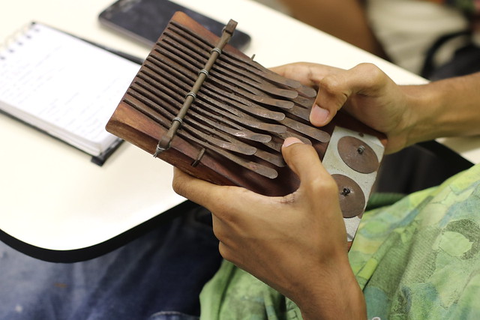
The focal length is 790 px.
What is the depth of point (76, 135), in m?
0.778
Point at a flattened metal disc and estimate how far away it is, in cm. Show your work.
Location: (349, 196)
Endpoints: (341, 174), (357, 215)
Apparent span = sqrt((357 - 341)^2 + (215 - 174)^2) = 44 px
Actual span ≈ 3.8 cm
Distance from the camera = focal length * actual span / apparent span = 790 * 3.8 / 44 = 68.2 cm
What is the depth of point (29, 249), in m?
0.728
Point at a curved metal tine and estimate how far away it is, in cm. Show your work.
Location: (206, 145)
Endpoints: (125, 99), (275, 177)
Apparent span = sqrt((275 - 125)^2 + (177 - 99)^2) = 169 px
Actual span ≈ 14.4 cm
Distance from the camera = focal length * actual span / apparent span = 790 * 14.4 / 169 = 67.3 cm
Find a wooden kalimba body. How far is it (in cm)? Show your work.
Location: (237, 118)
Endpoints: (136, 78), (374, 179)
Apparent span = sqrt((374 - 136)^2 + (179 - 78)^2) = 259 px
Actual span ≈ 22.7 cm
Distance from the camera = focal length * actual span / apparent span = 790 * 22.7 / 259 = 69.2 cm
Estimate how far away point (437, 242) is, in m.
0.706
